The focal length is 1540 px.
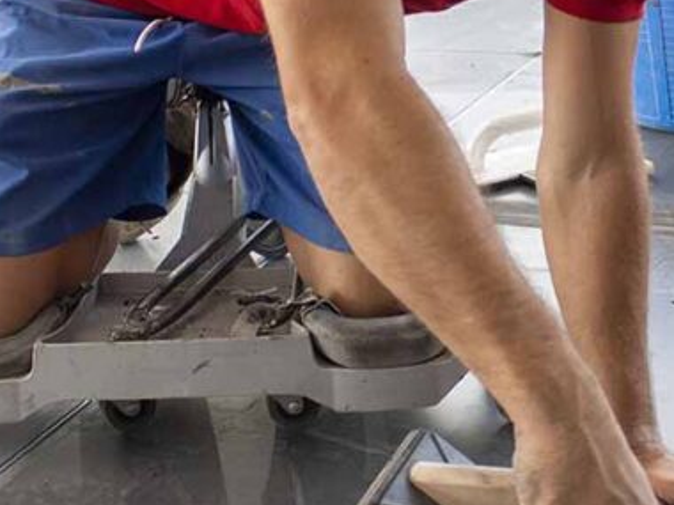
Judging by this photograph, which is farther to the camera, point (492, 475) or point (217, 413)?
point (217, 413)

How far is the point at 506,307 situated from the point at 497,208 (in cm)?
153

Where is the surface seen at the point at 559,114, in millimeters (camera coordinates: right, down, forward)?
(230, -143, 1575)

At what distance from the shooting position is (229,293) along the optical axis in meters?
1.93

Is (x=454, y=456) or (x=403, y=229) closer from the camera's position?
(x=403, y=229)

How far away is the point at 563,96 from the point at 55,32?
0.60 metres

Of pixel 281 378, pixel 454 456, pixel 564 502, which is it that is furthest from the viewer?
pixel 281 378

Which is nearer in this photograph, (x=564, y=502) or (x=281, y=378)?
(x=564, y=502)

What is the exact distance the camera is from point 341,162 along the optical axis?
3.74 ft

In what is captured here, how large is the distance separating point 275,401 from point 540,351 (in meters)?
0.83

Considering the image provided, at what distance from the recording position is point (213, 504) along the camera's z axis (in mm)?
1682

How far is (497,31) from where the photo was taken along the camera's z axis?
13.2 feet

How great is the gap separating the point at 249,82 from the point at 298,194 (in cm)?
15

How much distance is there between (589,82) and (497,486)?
510 millimetres

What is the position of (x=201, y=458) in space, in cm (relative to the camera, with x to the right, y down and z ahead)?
(-15, 24, 180)

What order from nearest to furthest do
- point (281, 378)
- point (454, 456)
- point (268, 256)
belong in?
point (454, 456)
point (281, 378)
point (268, 256)

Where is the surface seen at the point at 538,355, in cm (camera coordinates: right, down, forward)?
(14, 7, 106)

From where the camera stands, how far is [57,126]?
1830 mm

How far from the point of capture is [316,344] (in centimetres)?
176

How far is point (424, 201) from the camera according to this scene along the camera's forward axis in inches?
43.6

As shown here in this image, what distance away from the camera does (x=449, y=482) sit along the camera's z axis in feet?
4.04

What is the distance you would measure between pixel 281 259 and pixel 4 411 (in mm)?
560

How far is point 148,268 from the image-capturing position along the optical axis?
2410mm
